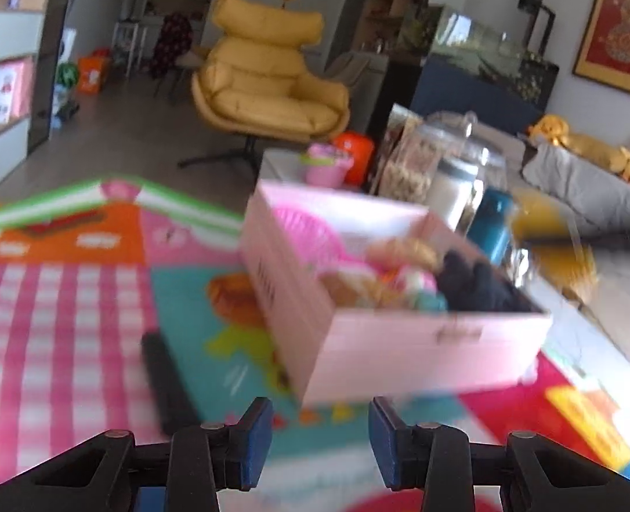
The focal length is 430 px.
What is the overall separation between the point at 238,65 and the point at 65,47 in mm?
1213

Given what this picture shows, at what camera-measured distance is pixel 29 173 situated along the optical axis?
1.692 meters

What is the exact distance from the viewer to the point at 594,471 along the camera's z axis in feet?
0.213

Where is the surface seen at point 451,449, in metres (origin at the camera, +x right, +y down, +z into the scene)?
(0.030, 0.042, 0.085)

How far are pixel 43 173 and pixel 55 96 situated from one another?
82.1cm

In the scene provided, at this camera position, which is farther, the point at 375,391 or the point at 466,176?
the point at 466,176

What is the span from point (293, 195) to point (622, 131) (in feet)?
8.230

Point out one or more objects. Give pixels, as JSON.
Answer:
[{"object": "corn", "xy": [561, 262]}]

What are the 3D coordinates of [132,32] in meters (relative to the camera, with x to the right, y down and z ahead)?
(-2.268, -2.872, 4.602)

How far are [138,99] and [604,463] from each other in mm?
4071

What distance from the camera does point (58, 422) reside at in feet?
0.592

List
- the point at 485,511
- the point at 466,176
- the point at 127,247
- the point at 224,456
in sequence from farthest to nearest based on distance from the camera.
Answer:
the point at 466,176 → the point at 127,247 → the point at 485,511 → the point at 224,456

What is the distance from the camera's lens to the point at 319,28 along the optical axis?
2367 mm

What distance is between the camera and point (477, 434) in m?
0.259

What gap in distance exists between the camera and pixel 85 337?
0.242 m

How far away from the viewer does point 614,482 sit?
0.058 m

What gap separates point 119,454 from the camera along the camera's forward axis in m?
0.077

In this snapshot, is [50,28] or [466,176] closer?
[466,176]
